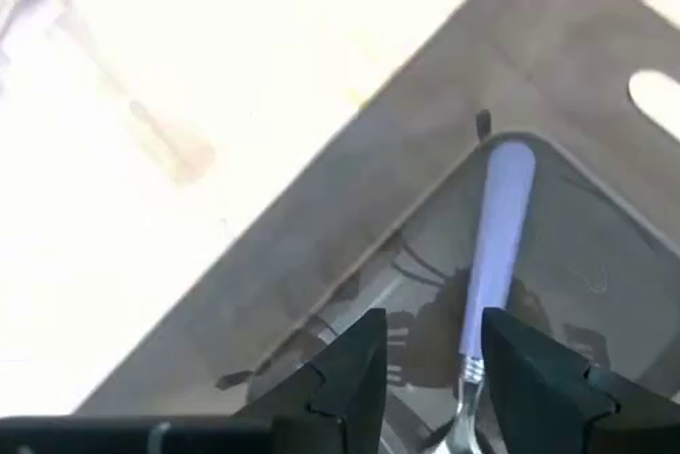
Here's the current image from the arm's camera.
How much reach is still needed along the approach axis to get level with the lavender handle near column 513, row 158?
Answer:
0.083 m
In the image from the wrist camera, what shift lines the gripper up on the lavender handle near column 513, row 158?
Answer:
right 0.035 m / up 0.027 m
